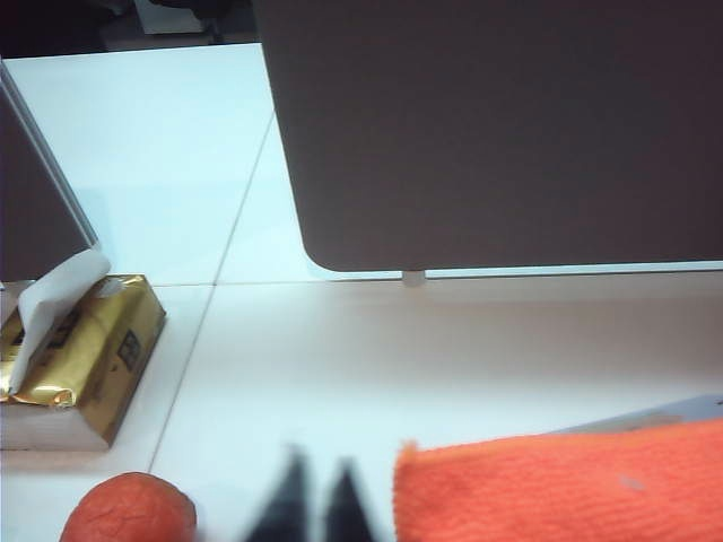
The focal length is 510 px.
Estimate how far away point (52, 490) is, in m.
0.369
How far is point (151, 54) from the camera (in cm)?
105.3
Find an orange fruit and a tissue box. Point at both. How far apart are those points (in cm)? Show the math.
Orange fruit: pixel (133, 507), depth ≈ 28.4 cm
Tissue box: pixel (69, 405), depth ≈ 35.4 cm
Gap across the image ≈ 8.5 cm
Depth gap = 35.4 − 28.4 = 7.0 cm
Straight-line distance = √(gap across the image² + depth gap²) = √(8.5² + 7.0²) = 11.0 cm
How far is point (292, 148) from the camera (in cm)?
39.8
